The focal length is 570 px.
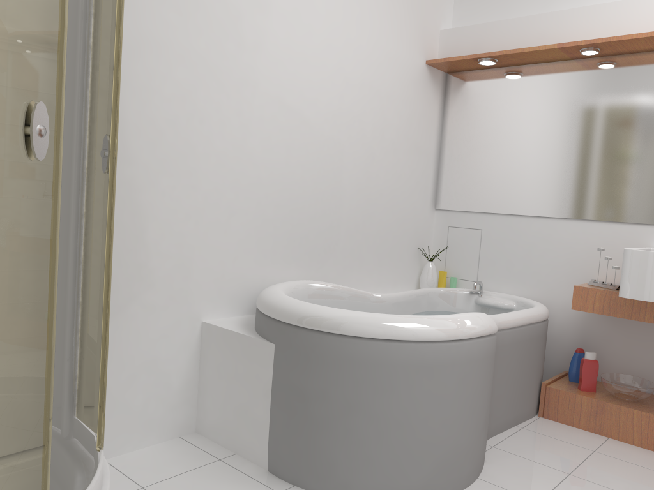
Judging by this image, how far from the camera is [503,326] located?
8.51ft

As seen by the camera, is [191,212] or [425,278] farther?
[425,278]

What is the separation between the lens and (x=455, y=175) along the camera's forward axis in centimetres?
365

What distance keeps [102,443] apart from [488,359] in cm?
139

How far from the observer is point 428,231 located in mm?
3713

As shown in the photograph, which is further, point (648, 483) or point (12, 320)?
point (648, 483)

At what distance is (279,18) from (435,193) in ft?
5.41

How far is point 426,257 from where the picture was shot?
363 centimetres

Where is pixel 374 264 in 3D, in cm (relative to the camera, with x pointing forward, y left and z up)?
(330, -28, -11)

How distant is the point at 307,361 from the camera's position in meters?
2.01

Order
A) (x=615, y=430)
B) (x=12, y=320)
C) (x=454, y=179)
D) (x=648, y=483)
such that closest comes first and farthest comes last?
(x=12, y=320) → (x=648, y=483) → (x=615, y=430) → (x=454, y=179)

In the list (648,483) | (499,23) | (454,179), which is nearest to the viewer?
(648,483)

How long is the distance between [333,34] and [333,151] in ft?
1.90

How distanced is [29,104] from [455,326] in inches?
58.9

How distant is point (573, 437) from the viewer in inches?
107

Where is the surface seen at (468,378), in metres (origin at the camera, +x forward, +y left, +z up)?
(2.05, -0.51, -0.49)

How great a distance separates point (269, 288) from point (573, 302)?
1546 mm

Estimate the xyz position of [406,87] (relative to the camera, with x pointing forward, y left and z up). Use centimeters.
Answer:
(336, -47, 94)

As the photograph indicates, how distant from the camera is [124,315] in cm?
214

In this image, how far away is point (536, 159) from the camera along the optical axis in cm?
330

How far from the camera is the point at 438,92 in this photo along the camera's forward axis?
3.63 m

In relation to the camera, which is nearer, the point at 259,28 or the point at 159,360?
the point at 159,360

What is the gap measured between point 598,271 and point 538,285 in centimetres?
34
